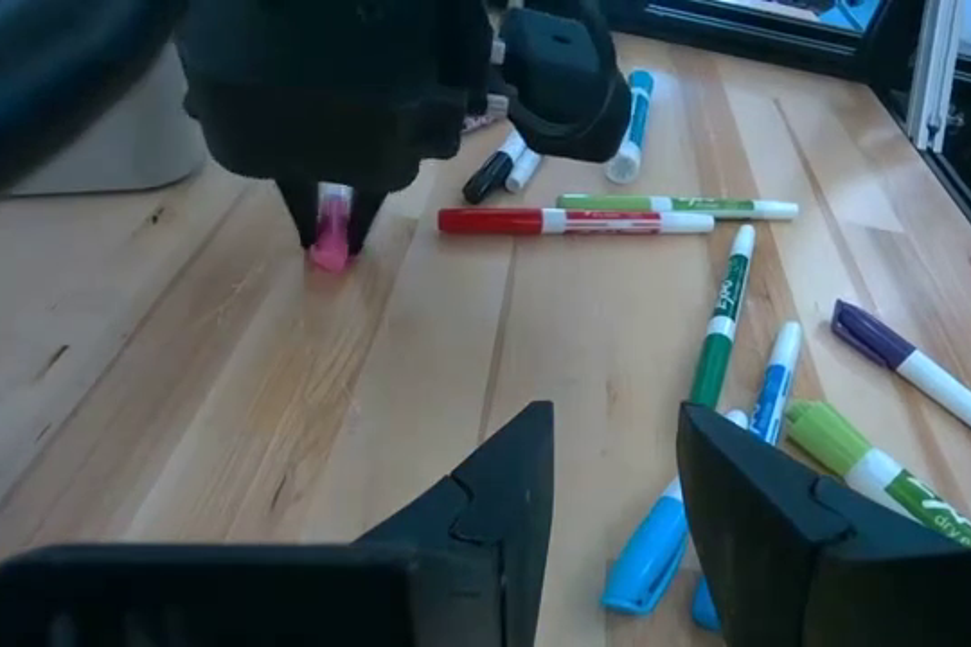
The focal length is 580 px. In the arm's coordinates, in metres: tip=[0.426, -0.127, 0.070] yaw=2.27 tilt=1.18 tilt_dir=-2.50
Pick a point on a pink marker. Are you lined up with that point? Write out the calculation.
Pink marker: at (329, 247)
Where the gripper would land if lowered straight down: (564, 602)
Error right in the picture ≈ -0.097 m
Error up in the picture ≈ 0.124 m
Picture right, in the arm's axes = (cos(yaw), sin(yaw)) = (cos(2.27), sin(2.27)) = (-0.644, 0.765)
Picture up, in the arm's axes = (-sin(yaw), cos(yaw)) = (-0.765, -0.644)
Move = error right * picture right + error up * picture up = -0.097 * (-0.644, 0.765) + 0.124 * (-0.765, -0.644) = (-0.032, -0.154) m
New position = tip + move = (0.426, -0.127) + (-0.032, -0.154) = (0.394, -0.281) m
Distance to move = sqrt((-0.032)^2 + (-0.154)^2) = 0.157 m
Lined up (within 0.02 m)? 0.157 >= 0.02, so no
